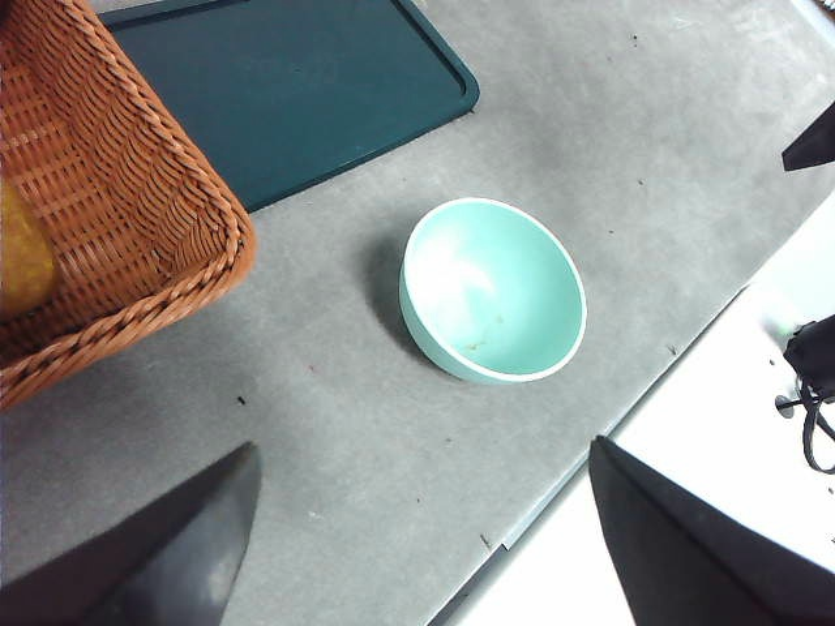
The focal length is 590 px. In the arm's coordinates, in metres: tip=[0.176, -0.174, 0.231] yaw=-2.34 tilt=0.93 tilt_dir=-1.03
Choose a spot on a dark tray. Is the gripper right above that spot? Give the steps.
Dark tray: at (288, 91)
Going straight down, the gripper lands at: (292, 574)
Error right in the image ≈ -0.040 m
Error up in the image ≈ 0.307 m
Image right, in the arm's axes = (cos(yaw), sin(yaw)) = (cos(-2.34), sin(-2.34)) = (-0.696, -0.718)
Image up, in the arm's axes = (-sin(yaw), cos(yaw)) = (0.718, -0.696)
Move = error right × image right + error up × image up = -0.040 × (-0.696, -0.718) + 0.307 × (0.718, -0.696) = (0.248, -0.185) m
New position = tip + move = (0.176, -0.174) + (0.248, -0.185) = (0.424, -0.359) m
Length of the move = √(0.248² + (-0.185)²) = 0.309 m
Lined up (within 0.02 m)? 0.309 ≥ 0.02, so no
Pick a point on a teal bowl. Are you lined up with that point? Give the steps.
Teal bowl: at (495, 291)
Going straight down, the gripper lands at: (292, 574)
Error right in the image ≈ 0.118 m
Error up in the image ≈ 0.182 m
Image right, in the arm's axes = (cos(yaw), sin(yaw)) = (cos(-2.34), sin(-2.34)) = (-0.696, -0.718)
Image up, in the arm's axes = (-sin(yaw), cos(yaw)) = (0.718, -0.696)
Move = error right × image right + error up × image up = 0.118 × (-0.696, -0.718) + 0.182 × (0.718, -0.696) = (0.049, -0.211) m
New position = tip + move = (0.176, -0.174) + (0.049, -0.211) = (0.225, -0.385) m
Length of the move = √(0.049² + (-0.211)²) = 0.217 m
Lined up (within 0.02 m)? 0.217 ≥ 0.02, so no
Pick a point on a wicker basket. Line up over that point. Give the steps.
Wicker basket: at (119, 222)
Going straight down, the gripper lands at: (292, 574)
Error right in the image ≈ -0.117 m
Error up in the image ≈ 0.172 m
Image right, in the arm's axes = (cos(yaw), sin(yaw)) = (cos(-2.34), sin(-2.34)) = (-0.696, -0.718)
Image up, in the arm's axes = (-sin(yaw), cos(yaw)) = (0.718, -0.696)
Move = error right × image right + error up × image up = -0.117 × (-0.696, -0.718) + 0.172 × (0.718, -0.696) = (0.205, -0.036) m
New position = tip + move = (0.176, -0.174) + (0.205, -0.036) = (0.381, -0.210) m
Length of the move = √(0.205² + (-0.036)²) = 0.208 m
Lined up to begin with (within 0.02 m)? 0.208 ≥ 0.02, so no
